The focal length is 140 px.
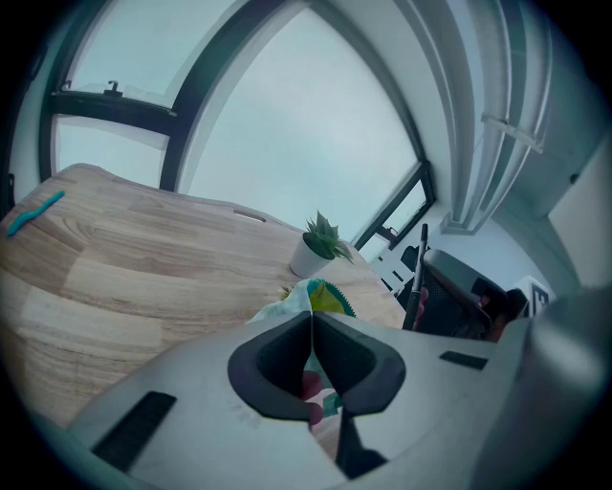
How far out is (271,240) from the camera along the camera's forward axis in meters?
0.452

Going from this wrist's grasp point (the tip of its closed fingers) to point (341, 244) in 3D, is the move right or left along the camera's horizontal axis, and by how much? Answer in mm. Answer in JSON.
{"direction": "right", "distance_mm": 86}

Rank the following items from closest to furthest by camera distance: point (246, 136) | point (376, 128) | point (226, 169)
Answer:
point (246, 136)
point (226, 169)
point (376, 128)

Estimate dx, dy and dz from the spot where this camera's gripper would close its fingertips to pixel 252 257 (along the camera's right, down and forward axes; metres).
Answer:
(-0.149, -0.017, 0.237)

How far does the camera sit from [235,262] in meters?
0.302

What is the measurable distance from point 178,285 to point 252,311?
5.43 inches

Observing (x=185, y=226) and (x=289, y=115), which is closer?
(x=185, y=226)

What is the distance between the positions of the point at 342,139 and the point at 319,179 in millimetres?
303

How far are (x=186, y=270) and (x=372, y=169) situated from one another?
1.287m

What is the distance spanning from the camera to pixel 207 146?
0.537 meters

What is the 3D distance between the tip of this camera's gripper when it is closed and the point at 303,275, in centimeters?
28.4

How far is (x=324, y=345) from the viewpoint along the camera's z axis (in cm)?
8.8

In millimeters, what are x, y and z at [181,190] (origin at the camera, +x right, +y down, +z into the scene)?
(-691, -284, 604)

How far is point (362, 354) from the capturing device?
0.191 feet

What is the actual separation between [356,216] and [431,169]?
102.2cm

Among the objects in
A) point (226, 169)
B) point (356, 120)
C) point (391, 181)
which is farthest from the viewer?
point (391, 181)

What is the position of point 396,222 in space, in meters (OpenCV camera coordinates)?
(1.166, -0.278, 1.741)

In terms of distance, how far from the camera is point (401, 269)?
1.122 m

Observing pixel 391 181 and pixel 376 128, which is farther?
pixel 391 181

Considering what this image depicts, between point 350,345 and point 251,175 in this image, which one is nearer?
point 350,345

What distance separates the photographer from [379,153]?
3.135 feet

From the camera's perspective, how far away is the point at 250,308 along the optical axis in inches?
9.54

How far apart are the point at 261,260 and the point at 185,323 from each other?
223 mm

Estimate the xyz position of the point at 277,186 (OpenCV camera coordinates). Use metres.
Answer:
(-0.193, -0.356, 0.849)

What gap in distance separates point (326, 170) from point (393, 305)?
2.934 ft

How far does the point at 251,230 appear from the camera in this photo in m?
0.430

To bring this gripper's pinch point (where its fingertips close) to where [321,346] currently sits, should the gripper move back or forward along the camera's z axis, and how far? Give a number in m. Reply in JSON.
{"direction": "back", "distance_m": 0.020}
